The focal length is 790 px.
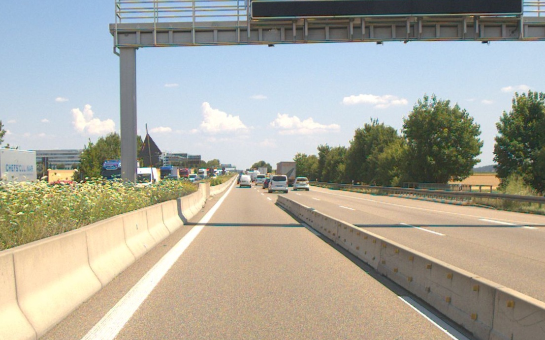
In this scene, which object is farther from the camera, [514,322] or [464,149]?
[464,149]

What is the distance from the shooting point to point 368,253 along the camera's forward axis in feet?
49.0

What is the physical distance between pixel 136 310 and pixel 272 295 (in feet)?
6.56

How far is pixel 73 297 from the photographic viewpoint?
30.0 feet

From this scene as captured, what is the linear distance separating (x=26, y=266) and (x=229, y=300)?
3049 mm

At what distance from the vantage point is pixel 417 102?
76589 millimetres

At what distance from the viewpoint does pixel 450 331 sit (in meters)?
8.14

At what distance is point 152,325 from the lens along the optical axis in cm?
827

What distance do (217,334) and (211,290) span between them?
3094 millimetres

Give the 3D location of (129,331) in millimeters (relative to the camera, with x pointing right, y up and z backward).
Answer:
(-1433, -1549, -7948)

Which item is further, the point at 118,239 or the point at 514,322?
the point at 118,239

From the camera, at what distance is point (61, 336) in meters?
7.65

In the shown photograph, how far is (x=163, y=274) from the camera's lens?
1252 centimetres

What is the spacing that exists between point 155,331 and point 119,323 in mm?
621

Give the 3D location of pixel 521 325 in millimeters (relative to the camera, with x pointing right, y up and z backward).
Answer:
(2155, -1294, -6920)

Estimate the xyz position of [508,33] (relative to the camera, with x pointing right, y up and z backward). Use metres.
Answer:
(7.99, 4.41, -27.13)

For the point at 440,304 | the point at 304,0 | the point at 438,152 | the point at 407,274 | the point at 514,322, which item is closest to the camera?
the point at 514,322

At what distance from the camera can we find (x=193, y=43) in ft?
87.3

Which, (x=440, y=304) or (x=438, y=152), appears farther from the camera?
(x=438, y=152)

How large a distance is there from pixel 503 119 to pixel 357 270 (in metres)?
59.5

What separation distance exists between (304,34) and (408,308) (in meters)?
18.3

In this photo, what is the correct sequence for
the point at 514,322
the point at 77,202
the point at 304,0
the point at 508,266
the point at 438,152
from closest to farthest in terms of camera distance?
the point at 514,322 < the point at 77,202 < the point at 508,266 < the point at 304,0 < the point at 438,152

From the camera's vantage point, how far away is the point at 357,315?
913cm
